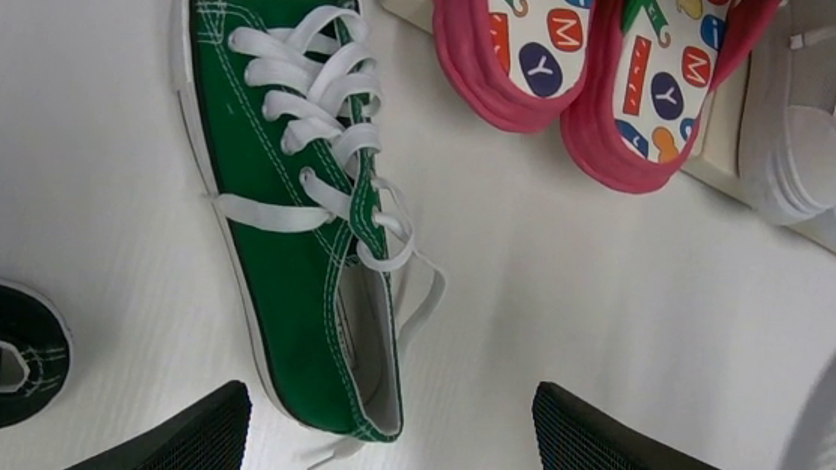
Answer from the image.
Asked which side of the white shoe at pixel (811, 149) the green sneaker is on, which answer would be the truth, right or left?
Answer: left
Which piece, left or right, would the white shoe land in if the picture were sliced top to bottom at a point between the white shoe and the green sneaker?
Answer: right
